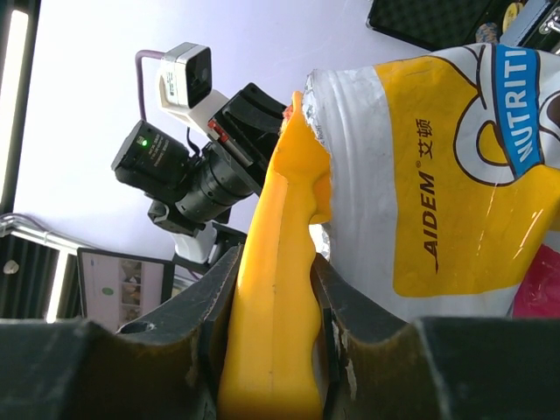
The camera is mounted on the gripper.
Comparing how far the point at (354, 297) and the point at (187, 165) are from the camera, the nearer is the point at (354, 297).
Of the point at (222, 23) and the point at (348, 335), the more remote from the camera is the point at (222, 23).
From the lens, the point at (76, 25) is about seven hundred ninety-nine millimetres away.
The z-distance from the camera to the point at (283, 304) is ninety-seven millimetres.
